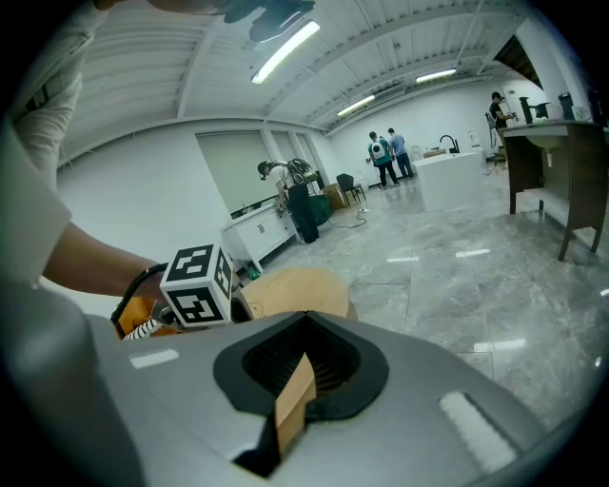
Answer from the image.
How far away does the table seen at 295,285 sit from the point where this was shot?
The depth is 44.5 cm.

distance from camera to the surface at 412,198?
Approximately 201.1 cm.

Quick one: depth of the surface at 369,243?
That's 136.5 cm.

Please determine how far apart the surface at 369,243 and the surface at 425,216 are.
Around 76.0 cm.

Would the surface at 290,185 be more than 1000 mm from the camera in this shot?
yes

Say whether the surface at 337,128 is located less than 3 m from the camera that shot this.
no

